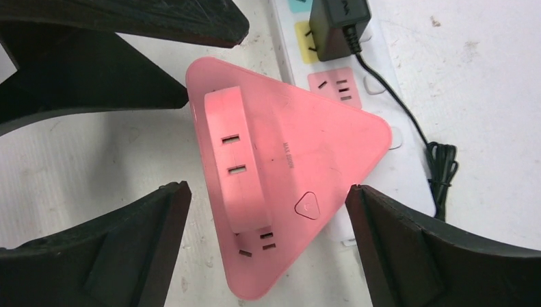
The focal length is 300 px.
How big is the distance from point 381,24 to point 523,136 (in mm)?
151

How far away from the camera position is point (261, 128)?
17.7 centimetres

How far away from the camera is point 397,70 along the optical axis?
24.9 centimetres

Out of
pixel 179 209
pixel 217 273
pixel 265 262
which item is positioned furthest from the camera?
pixel 217 273

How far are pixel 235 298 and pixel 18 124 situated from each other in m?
0.175

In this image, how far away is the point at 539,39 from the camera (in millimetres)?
255

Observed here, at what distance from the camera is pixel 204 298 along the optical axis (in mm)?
218

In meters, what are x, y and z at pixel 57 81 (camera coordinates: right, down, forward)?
(-0.119, -0.040, 0.165)

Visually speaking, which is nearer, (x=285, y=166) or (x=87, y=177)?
(x=285, y=166)

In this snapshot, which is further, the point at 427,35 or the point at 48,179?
the point at 427,35

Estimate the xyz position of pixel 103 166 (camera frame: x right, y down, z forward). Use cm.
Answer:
(-13.0, 1.0, 23.2)

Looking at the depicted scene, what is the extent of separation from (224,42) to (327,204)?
0.103 meters

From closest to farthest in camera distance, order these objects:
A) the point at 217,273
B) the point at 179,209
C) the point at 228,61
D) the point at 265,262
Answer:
the point at 179,209, the point at 265,262, the point at 217,273, the point at 228,61

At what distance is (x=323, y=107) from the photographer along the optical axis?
0.583 feet

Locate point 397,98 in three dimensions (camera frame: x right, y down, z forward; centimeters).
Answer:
(9.4, -4.0, 21.6)

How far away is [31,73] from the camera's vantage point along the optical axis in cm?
16.1

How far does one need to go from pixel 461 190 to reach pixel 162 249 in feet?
0.745

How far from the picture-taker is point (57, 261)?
6.1cm

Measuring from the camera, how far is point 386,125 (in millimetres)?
176

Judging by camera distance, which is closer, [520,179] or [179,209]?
[179,209]

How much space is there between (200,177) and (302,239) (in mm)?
102

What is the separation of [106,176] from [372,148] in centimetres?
19.7

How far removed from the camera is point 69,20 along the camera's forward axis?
90 mm
